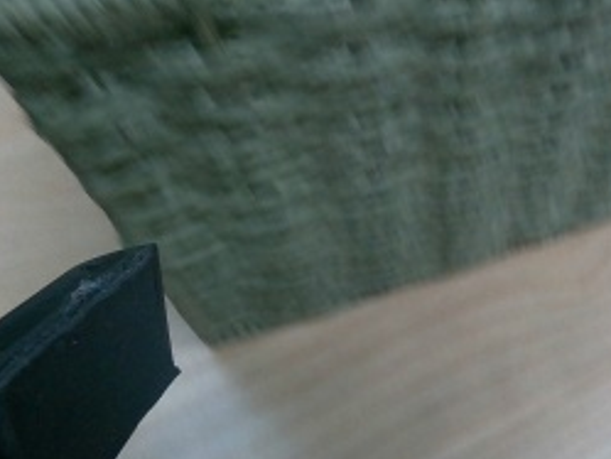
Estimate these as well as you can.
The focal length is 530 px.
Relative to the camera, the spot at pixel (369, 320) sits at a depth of 6.9 inches.
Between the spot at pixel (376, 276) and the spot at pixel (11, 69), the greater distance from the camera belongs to the spot at pixel (376, 276).
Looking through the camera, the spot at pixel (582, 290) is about 6.7 inches away.
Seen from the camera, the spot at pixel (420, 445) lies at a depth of 5.9 inches.
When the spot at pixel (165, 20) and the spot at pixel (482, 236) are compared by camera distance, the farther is the spot at pixel (482, 236).
